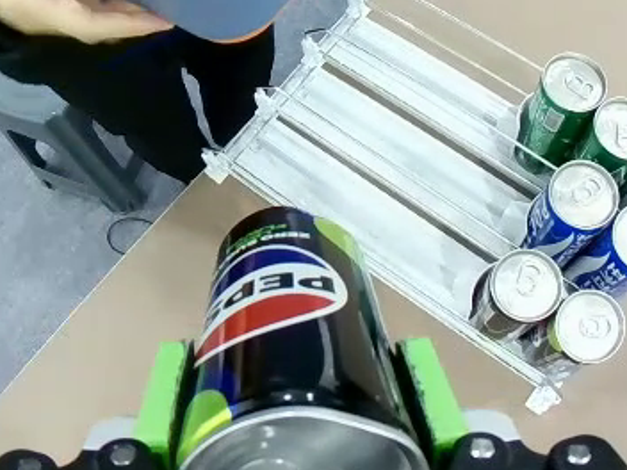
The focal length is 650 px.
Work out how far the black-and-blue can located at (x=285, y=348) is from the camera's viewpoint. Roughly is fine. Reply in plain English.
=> The z-distance from the camera to the black-and-blue can located at (x=285, y=348) is 12 cm.
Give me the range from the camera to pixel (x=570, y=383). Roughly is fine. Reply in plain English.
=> The z-distance from the camera to pixel (x=570, y=383) is 52 cm.
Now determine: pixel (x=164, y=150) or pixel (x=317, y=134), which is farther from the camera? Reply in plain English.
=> Of the two, pixel (x=164, y=150) and pixel (x=317, y=134), the farther is pixel (x=164, y=150).
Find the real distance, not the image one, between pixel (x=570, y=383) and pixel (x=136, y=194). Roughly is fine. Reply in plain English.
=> The estimated distance from pixel (x=136, y=194) to pixel (x=570, y=383) is 126 cm.
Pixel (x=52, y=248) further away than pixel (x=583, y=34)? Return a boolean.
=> true
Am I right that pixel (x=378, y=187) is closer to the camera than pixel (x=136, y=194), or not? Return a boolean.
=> true
